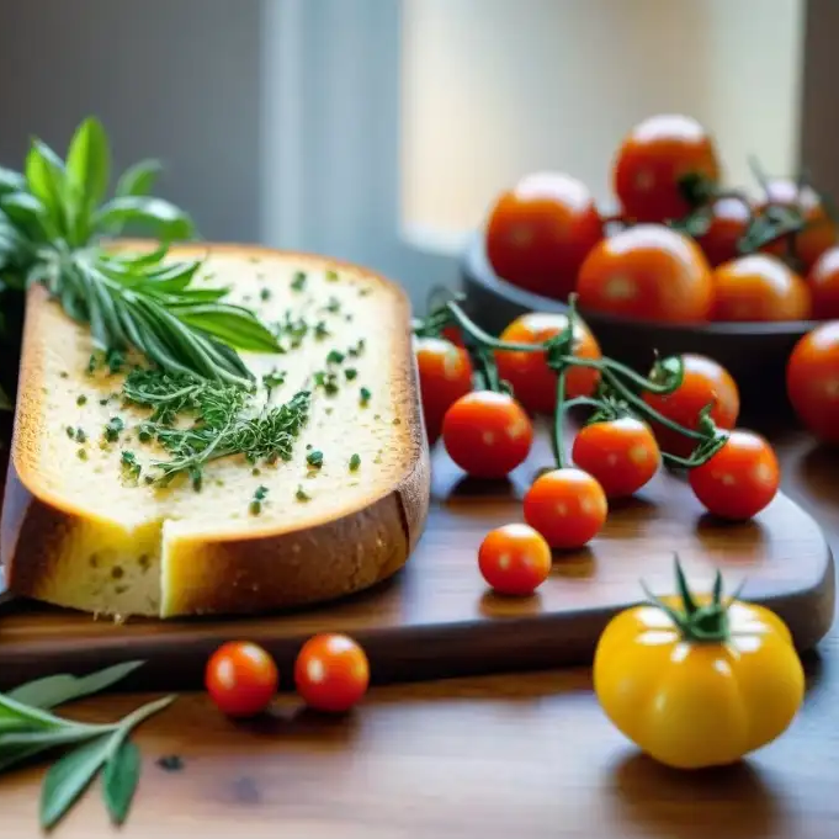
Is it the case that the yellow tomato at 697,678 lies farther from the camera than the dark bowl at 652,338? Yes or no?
No

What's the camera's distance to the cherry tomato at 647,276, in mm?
888 mm

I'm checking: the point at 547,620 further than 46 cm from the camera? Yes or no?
Yes

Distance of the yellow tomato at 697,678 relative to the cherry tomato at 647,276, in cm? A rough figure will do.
29 cm

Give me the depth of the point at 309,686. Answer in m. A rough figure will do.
0.67 m

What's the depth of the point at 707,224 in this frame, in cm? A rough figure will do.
95 cm

